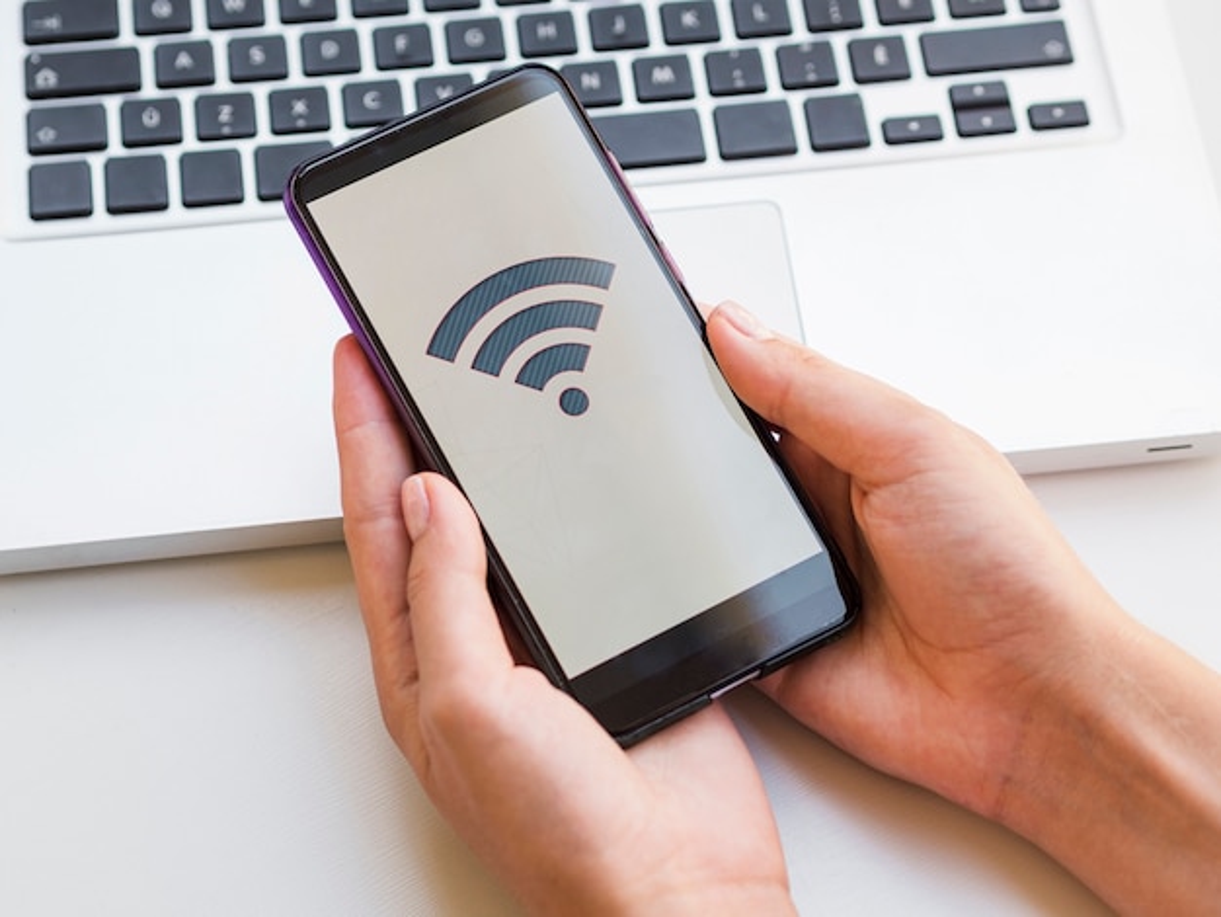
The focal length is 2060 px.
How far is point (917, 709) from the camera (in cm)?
49.2
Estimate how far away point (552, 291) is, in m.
0.487
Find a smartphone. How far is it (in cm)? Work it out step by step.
Pixel: (572, 404)
Opposite edges: (402, 123), (742, 679)
Span in the image = √((742 − 402)² + (679 − 123)²) = 652 px
Physical span ≈ 15.3 cm
Depth = focal length × physical span ÷ span in the image = 2060 × 15.3 ÷ 652 = 48.3 cm
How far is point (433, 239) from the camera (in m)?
0.484
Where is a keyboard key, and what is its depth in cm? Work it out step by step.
Pixel: (997, 47)
Opposite edges: (925, 55), (1067, 41)
Span in the image = √((1067 − 925)² + (55 − 41)²) = 143 px
Physical span ≈ 3.7 cm
Depth = focal length × physical span ÷ span in the image = 2060 × 3.7 ÷ 143 = 53.3 cm
